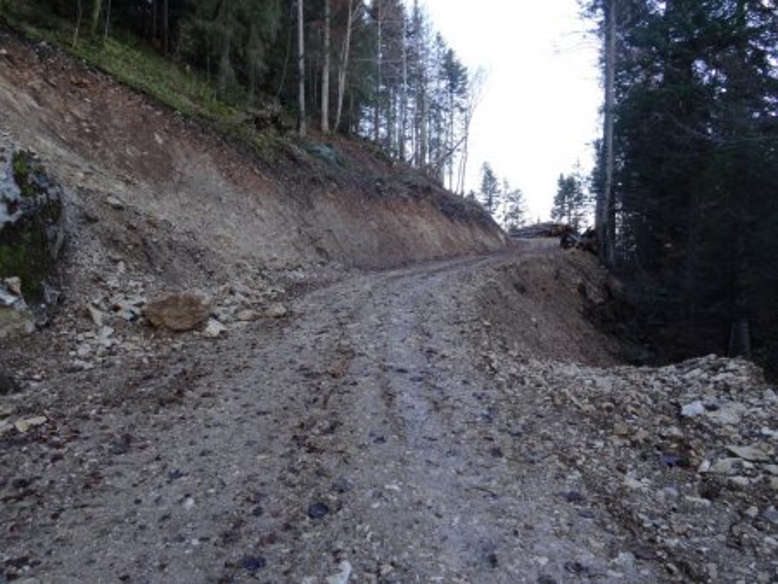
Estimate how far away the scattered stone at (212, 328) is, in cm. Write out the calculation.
Endpoints: (207, 321), (226, 331)
Actual span ≈ 30.2 cm
Apparent span = √((226 − 207)² + (331 − 321)²) = 21 px
Focal length ≈ 530 px
Distance = focal length × actual span ÷ apparent span = 530 × 30.2 ÷ 21 = 762.2 cm
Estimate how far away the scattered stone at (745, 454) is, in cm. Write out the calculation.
Endpoints: (727, 449), (769, 456)
Actual span ≈ 34.2 cm
Apparent span = √((769 − 727)² + (456 − 449)²) = 43 px
Distance = focal length × actual span ÷ apparent span = 530 × 34.2 ÷ 43 = 421.5 cm
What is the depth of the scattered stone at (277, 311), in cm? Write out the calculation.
Endpoints: (265, 311), (287, 311)
Actual span ≈ 37.0 cm
Apparent span = 287 − 265 = 22 px
Distance = focal length × actual span ÷ apparent span = 530 × 37.0 ÷ 22 = 891.4 cm
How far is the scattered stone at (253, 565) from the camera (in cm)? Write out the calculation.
Endpoints: (241, 564), (265, 564)
Actual span ≈ 13.9 cm
Apparent span = 265 − 241 = 24 px
Distance = focal length × actual span ÷ apparent span = 530 × 13.9 ÷ 24 = 307.0 cm
